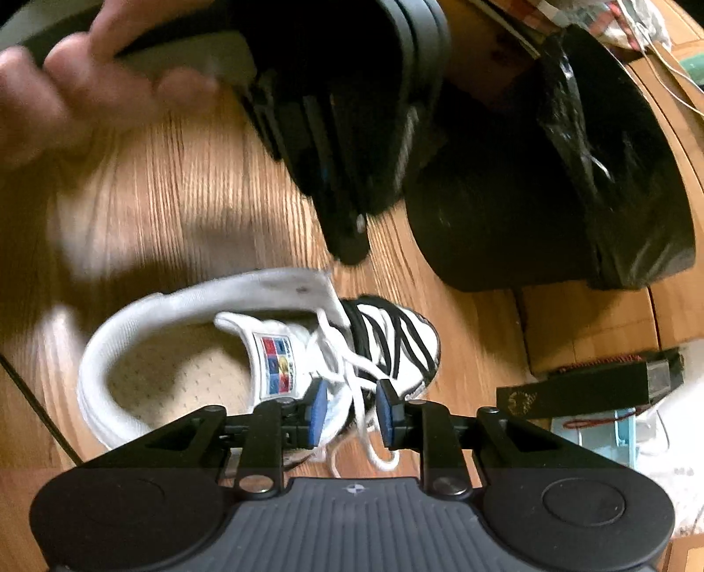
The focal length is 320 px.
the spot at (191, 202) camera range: 23.2 cm.
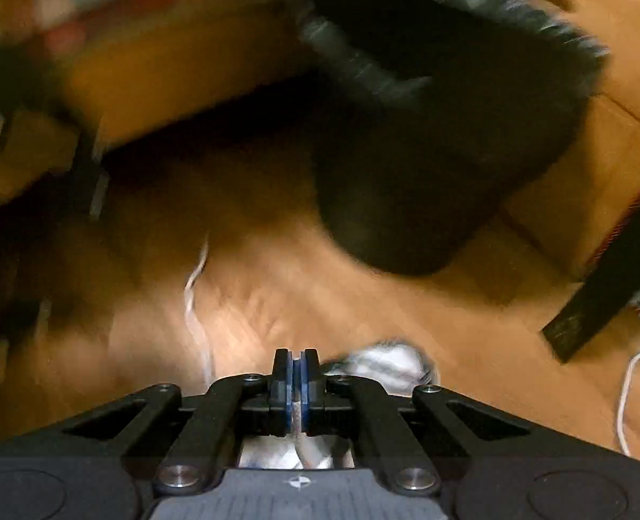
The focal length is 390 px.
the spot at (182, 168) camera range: 50.4 cm.
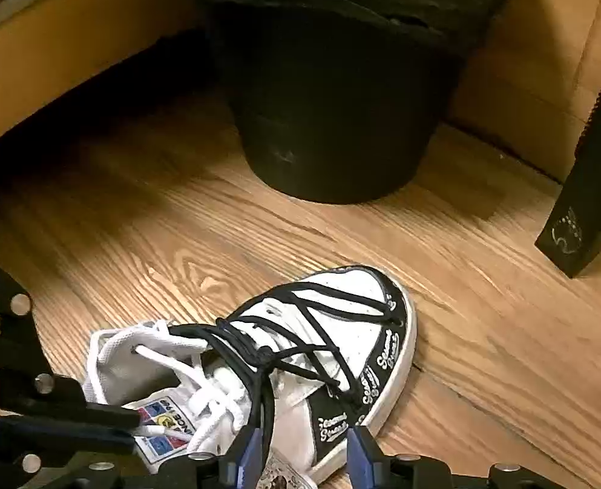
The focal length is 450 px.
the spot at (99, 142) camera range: 50.6 cm.
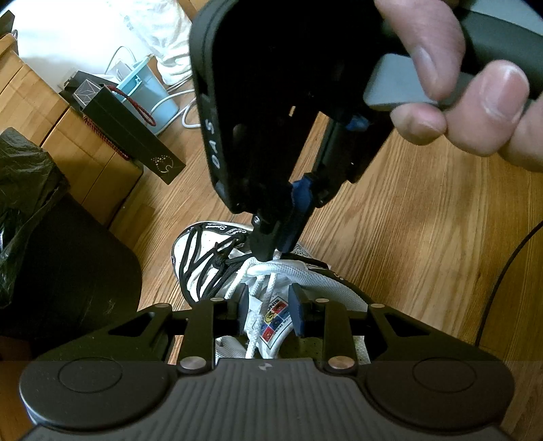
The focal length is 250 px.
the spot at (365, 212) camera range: 26.2 cm.
